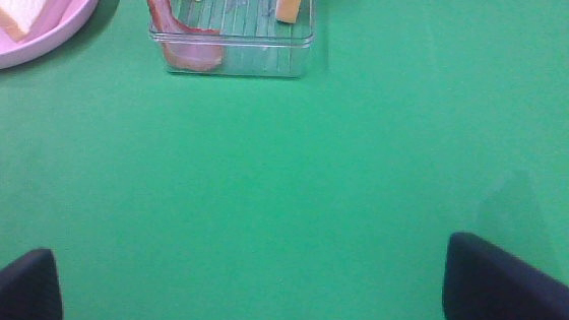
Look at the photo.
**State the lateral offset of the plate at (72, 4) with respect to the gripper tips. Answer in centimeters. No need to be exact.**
15 cm to the left

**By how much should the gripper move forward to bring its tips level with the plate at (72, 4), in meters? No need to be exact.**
approximately 0.41 m

